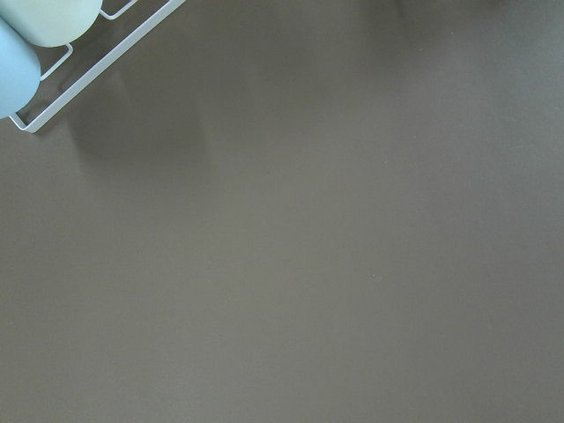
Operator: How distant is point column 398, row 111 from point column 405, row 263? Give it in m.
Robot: about 0.139 m
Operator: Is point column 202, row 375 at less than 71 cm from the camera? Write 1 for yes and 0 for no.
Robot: 1
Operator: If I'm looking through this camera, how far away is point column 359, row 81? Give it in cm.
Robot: about 37.3 cm
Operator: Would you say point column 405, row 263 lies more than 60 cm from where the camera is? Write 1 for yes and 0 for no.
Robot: 0
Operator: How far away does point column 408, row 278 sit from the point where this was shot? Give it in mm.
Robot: about 372 mm
